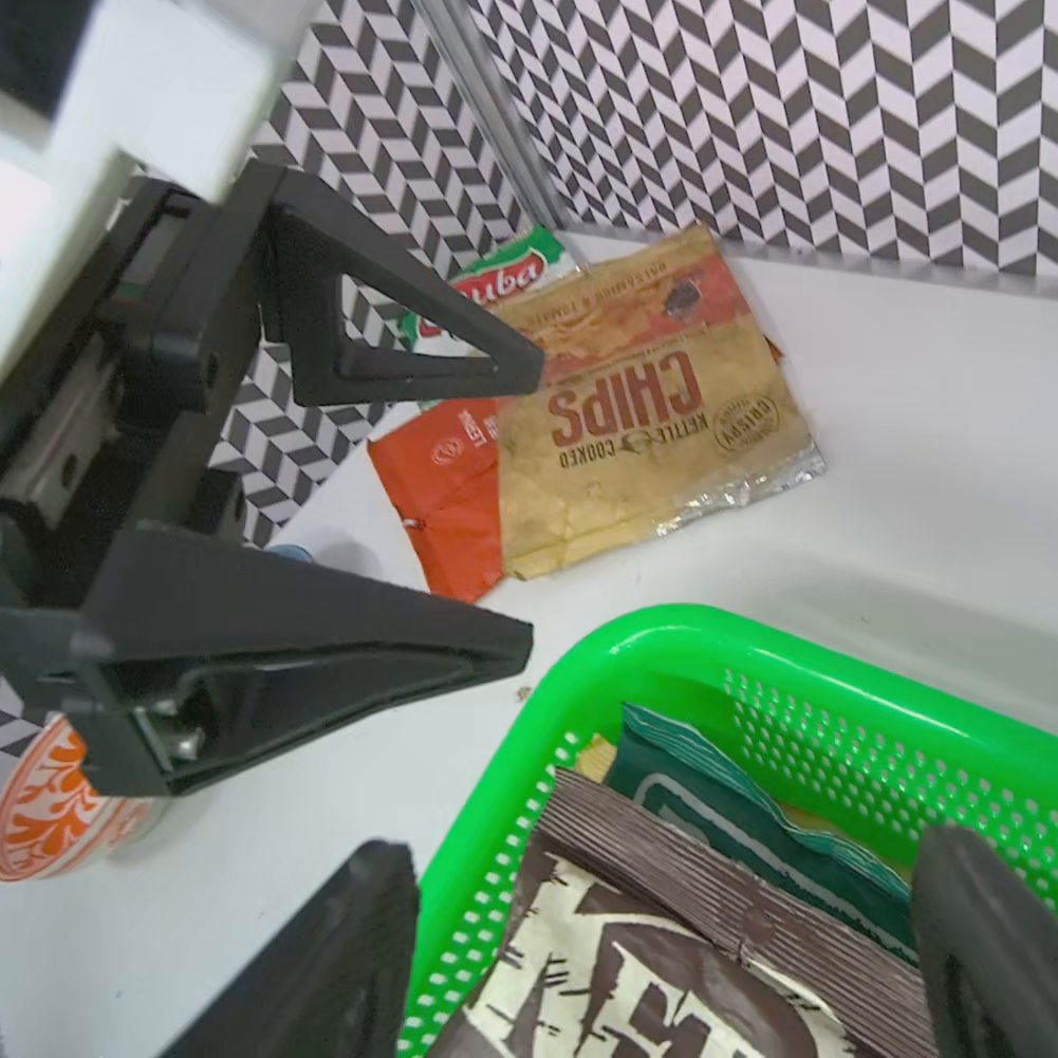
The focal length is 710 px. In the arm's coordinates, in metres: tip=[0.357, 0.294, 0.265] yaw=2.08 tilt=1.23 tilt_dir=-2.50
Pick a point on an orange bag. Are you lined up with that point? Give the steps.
Orange bag: pixel (448, 494)
Where the gripper would land, going straight down: (827, 1015)
Offset right in the picture ~ -0.228 m
Offset up in the picture ~ 0.305 m
Picture right, in the arm's axes = (cos(yaw), sin(yaw)) = (cos(2.08), sin(2.08)) = (-0.487, 0.873)
Picture up, in the arm's axes = (-sin(yaw), cos(yaw)) = (-0.873, -0.487)
Move = offset right * picture right + offset up * picture up = -0.228 * (-0.487, 0.873) + 0.305 * (-0.873, -0.487) = (-0.155, -0.348) m
New position = tip + move = (0.357, 0.294) + (-0.155, -0.348) = (0.202, -0.054) m
Length of the move = sqrt((-0.155)**2 + (-0.348)**2) = 0.381 m
Lined up (within 0.02 m)? 0.381 >= 0.02, so no
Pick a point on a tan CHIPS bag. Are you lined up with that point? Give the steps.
Tan CHIPS bag: pixel (649, 427)
Where the gripper would land, going straight down: (827, 1015)
Offset right in the picture ~ -0.071 m
Offset up in the picture ~ 0.313 m
Picture right, in the arm's axes = (cos(yaw), sin(yaw)) = (cos(2.08), sin(2.08)) = (-0.487, 0.873)
Picture up, in the arm's axes = (-sin(yaw), cos(yaw)) = (-0.873, -0.487)
Move = offset right * picture right + offset up * picture up = -0.071 * (-0.487, 0.873) + 0.313 * (-0.873, -0.487) = (-0.239, -0.214) m
New position = tip + move = (0.357, 0.294) + (-0.239, -0.214) = (0.118, 0.080) m
Length of the move = sqrt((-0.239)**2 + (-0.214)**2) = 0.321 m
Lined up (within 0.02 m)? 0.321 >= 0.02, so no
